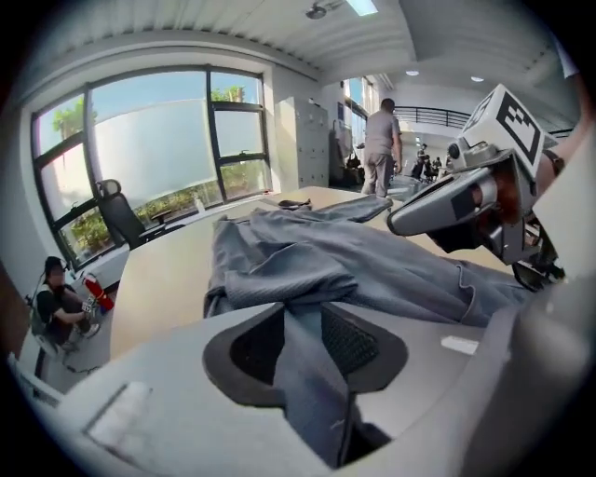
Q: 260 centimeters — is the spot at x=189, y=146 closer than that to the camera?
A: Yes
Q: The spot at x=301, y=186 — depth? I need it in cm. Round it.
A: 209 centimeters
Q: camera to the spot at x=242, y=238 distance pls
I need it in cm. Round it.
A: 31 centimeters
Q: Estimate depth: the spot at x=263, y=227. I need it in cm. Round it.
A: 36 centimeters
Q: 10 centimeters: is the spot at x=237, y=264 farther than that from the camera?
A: Yes
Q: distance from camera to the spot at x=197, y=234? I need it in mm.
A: 393 millimeters
